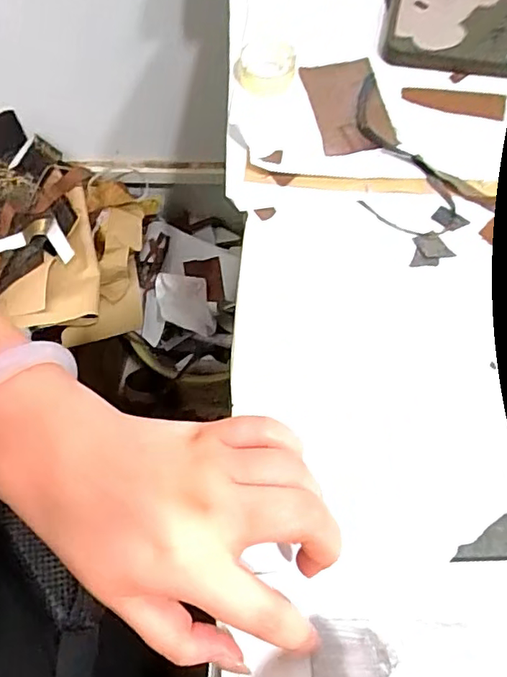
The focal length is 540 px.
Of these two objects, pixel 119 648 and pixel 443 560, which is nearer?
pixel 443 560

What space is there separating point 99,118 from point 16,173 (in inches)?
5.95

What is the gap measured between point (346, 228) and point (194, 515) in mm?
214

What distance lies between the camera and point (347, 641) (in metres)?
0.260

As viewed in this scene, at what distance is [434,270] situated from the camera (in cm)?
34.7

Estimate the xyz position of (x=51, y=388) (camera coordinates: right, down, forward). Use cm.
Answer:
(-10.0, 2.5, 26.2)

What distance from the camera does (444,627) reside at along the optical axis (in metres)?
0.263

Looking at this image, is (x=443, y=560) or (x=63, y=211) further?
(x=63, y=211)

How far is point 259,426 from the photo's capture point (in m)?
0.253

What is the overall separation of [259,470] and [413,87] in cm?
31.4

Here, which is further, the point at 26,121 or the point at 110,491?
the point at 26,121

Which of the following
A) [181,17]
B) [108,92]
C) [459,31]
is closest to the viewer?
[459,31]

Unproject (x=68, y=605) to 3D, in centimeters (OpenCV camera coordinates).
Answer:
(-11.1, 16.1, 31.3)

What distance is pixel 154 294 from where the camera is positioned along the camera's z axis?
79.7cm

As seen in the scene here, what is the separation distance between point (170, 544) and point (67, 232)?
62.7 cm

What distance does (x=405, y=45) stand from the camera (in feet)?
1.331

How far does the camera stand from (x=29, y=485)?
0.781 feet

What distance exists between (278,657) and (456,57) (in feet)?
1.342

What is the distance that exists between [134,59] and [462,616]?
2.123 feet

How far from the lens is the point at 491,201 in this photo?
364mm

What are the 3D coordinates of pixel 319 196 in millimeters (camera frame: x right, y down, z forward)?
(44, -94, 369)

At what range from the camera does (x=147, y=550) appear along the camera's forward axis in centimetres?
22.4

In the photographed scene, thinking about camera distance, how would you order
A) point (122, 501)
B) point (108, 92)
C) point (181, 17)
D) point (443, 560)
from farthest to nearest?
point (108, 92)
point (181, 17)
point (443, 560)
point (122, 501)
